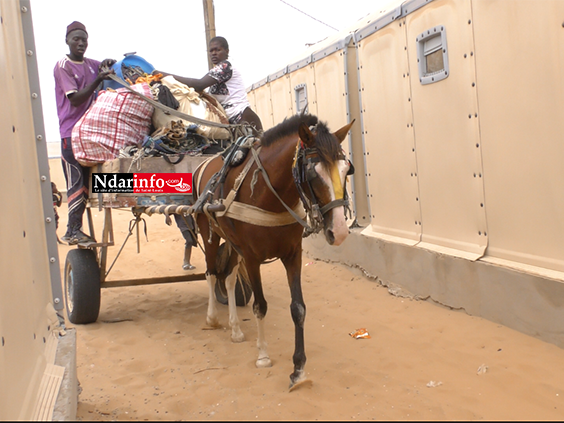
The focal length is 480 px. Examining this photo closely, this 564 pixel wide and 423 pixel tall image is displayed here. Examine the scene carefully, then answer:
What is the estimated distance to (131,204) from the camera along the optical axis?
4491 millimetres

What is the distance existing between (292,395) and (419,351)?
1.25 m

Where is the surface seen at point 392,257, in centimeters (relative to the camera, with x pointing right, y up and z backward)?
(131, -54, -571)

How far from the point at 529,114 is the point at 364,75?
2725 mm

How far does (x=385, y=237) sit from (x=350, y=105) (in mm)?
1850

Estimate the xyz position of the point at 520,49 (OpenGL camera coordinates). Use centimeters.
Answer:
(186, 126, -374)

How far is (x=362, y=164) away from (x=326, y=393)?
4.04 m

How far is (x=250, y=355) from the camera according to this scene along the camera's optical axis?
13.0 feet

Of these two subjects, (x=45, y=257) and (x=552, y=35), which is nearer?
(x=45, y=257)

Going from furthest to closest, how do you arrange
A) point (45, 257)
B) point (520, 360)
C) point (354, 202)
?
point (354, 202), point (520, 360), point (45, 257)

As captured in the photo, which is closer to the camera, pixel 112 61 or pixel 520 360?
pixel 520 360

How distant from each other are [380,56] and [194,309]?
3.65 m

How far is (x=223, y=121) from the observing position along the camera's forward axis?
16.5 feet

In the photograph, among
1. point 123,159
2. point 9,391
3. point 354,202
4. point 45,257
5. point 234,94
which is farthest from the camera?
point 354,202

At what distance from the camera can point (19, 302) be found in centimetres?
196

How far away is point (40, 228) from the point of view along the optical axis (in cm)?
277

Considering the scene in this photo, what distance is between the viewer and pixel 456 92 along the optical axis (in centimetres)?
454

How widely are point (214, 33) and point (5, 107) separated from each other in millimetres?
8487

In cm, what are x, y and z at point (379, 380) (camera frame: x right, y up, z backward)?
(66, -114, -324)

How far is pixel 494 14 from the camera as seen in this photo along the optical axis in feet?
13.0

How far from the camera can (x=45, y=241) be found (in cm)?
287

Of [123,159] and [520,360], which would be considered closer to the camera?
[520,360]

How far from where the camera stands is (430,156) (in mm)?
5000
